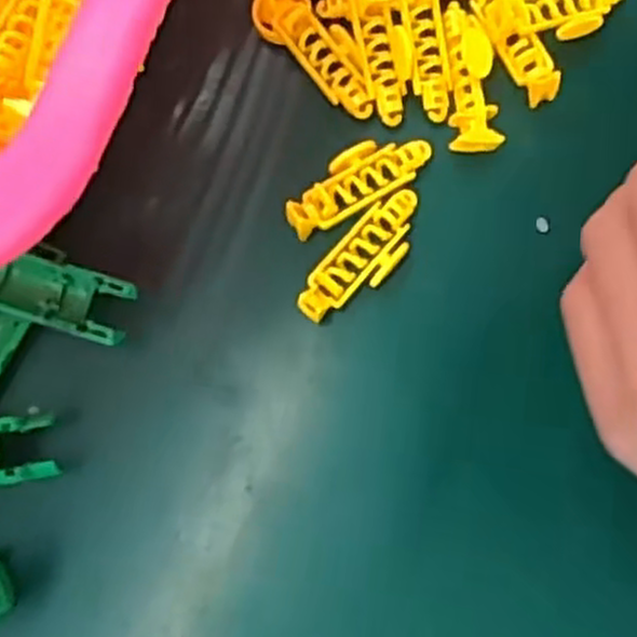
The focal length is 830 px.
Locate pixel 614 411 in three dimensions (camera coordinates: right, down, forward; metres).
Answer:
(0.068, 0.021, 0.189)

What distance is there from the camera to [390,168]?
0.834 ft

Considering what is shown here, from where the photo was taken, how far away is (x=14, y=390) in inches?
10.06

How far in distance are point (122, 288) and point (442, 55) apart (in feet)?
0.402

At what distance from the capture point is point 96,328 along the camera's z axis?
9.47 inches

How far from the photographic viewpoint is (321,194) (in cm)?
24.9

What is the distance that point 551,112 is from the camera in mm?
260

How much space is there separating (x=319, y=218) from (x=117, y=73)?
86 mm

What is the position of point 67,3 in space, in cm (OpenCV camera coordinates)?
(-6.3, -8.0, 20.8)

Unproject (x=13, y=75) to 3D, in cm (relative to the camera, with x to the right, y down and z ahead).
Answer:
(-8.1, -6.5, 22.1)

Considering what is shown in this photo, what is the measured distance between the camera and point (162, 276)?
26.4 centimetres

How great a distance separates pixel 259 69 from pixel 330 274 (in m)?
0.076

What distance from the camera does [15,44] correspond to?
0.222 metres

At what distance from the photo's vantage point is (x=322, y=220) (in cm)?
25.0

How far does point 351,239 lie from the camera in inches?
9.86
